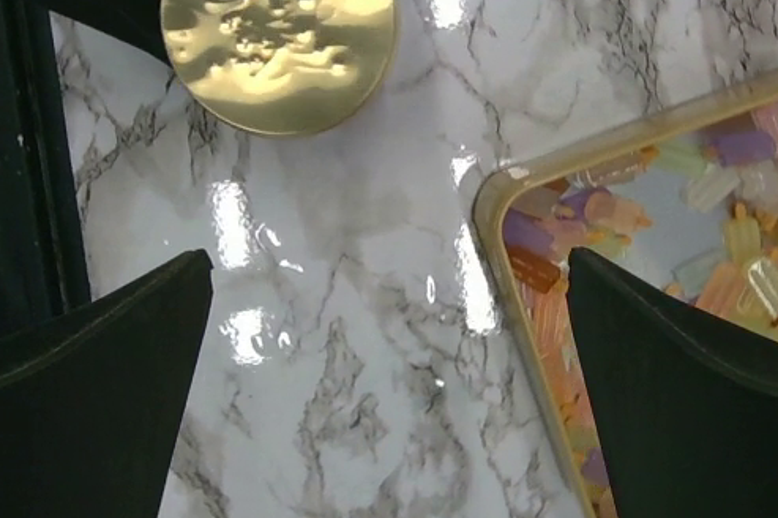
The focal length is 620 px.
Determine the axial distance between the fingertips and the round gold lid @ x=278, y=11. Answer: Roughly 10.1 centimetres.
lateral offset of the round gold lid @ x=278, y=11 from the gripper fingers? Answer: Roughly 3.9 centimetres to the left for the round gold lid @ x=278, y=11.
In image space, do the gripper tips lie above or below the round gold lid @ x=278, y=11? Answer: The gripper tips appear below the round gold lid @ x=278, y=11 in the shot.
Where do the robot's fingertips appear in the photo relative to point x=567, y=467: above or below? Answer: In the photo, the robot's fingertips are above point x=567, y=467.
